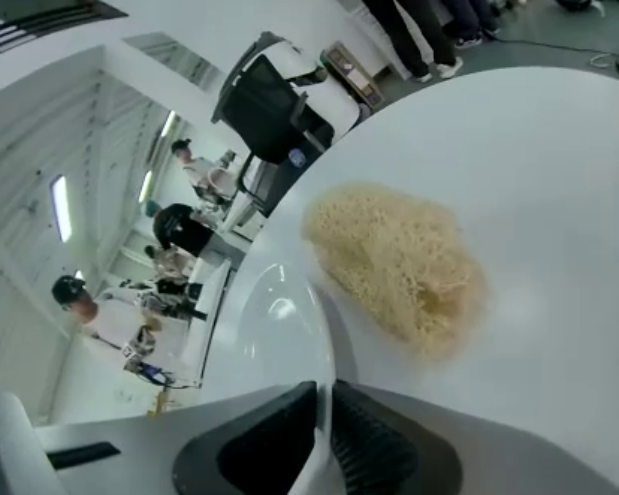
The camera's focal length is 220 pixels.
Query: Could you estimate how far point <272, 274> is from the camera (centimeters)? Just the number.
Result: 20.5
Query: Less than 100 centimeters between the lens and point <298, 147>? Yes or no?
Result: no
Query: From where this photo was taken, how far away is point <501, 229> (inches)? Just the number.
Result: 3.5
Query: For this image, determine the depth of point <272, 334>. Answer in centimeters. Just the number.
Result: 19.7
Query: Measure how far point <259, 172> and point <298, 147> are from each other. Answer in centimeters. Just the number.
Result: 63.6
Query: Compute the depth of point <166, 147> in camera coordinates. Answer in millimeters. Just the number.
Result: 4501
